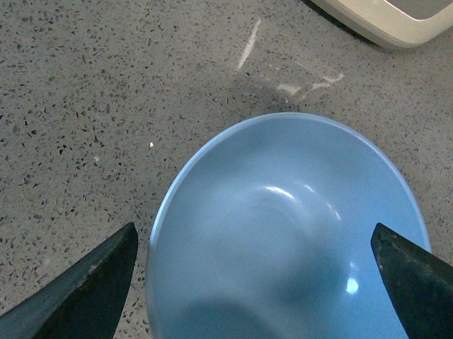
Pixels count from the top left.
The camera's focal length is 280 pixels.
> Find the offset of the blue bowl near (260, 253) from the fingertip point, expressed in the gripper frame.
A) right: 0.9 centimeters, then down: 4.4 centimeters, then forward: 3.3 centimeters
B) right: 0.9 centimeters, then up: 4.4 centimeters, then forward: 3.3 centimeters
A) right: 0.9 centimeters, then down: 4.4 centimeters, then forward: 3.3 centimeters
